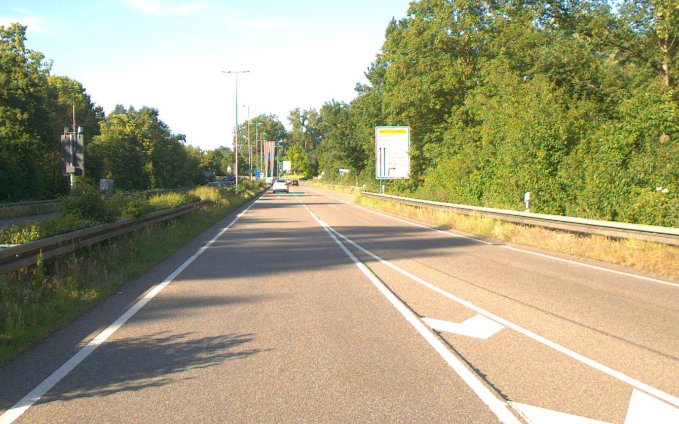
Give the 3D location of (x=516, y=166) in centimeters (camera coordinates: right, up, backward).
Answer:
(669, 165, -3047)

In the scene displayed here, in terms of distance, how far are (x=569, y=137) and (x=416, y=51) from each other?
21743 mm

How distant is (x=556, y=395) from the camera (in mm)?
6187

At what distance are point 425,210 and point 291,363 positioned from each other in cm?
2681

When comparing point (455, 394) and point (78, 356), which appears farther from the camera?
point (78, 356)

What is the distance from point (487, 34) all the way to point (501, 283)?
45296 millimetres

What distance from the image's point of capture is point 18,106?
49.3m

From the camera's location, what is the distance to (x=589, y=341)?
8335 millimetres

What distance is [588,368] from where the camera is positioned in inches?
280

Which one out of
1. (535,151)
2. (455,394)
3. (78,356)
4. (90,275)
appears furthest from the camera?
(535,151)

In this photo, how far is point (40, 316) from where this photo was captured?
8779 mm

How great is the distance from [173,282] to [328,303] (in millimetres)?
3249

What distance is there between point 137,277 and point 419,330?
242 inches

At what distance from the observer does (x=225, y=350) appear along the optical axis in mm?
7446

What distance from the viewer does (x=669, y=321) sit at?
9.68 metres

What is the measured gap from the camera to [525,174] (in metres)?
29.1

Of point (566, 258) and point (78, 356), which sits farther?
point (566, 258)

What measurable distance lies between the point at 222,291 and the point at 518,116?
21.6 m

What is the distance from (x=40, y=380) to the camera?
20.3ft

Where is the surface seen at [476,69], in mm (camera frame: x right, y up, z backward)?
(9350, 9232, -54540)

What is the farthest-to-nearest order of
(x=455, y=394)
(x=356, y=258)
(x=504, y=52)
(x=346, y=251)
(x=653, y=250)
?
(x=504, y=52), (x=346, y=251), (x=356, y=258), (x=653, y=250), (x=455, y=394)

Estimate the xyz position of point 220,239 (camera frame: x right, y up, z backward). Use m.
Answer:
(-3.25, -0.72, -21.67)

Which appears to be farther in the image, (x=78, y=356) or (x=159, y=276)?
(x=159, y=276)
